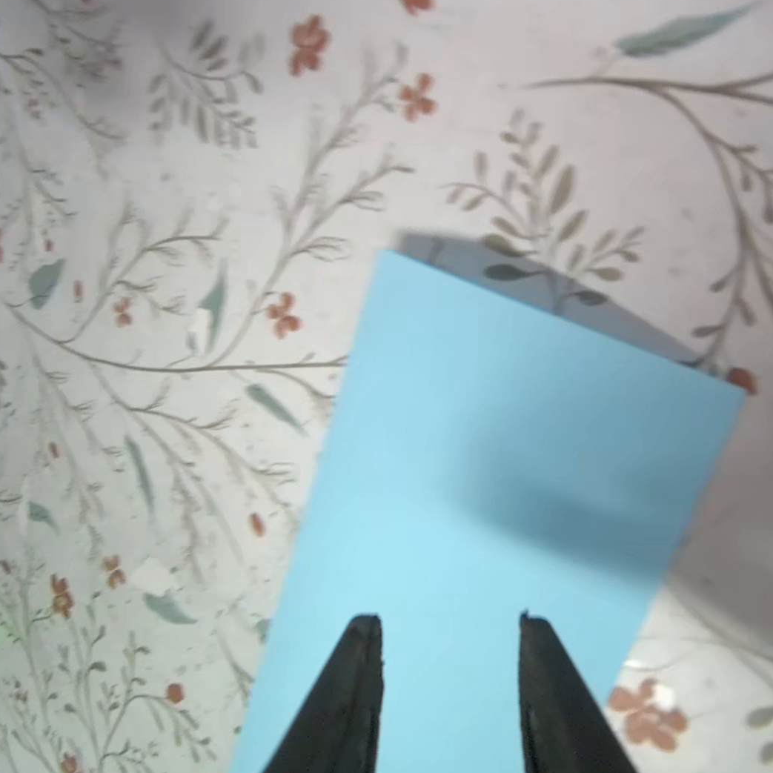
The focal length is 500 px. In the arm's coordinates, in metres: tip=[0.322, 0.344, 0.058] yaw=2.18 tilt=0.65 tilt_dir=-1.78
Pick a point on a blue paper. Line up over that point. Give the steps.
Blue paper: at (521, 453)
Where the gripper would land: (517, 566)
Offset right in the picture ~ 0.001 m
Offset up in the picture ~ 0.028 m
Picture right, in the arm's axes = (cos(yaw), sin(yaw)) = (cos(2.18), sin(2.18)) = (-0.572, 0.820)
Picture up, in the arm's axes = (-sin(yaw), cos(yaw)) = (-0.820, -0.572)
Move = offset right * picture right + offset up * picture up = 0.001 * (-0.572, 0.820) + 0.028 * (-0.820, -0.572) = (-0.024, -0.015) m
Target = tip + move = (0.322, 0.344) + (-0.024, -0.015) = (0.298, 0.329) m
Length of the move = sqrt((-0.024)**2 + (-0.015)**2) = 0.028 m
Lined up before the move (within 0.02 m)? 0.028 >= 0.02, so no
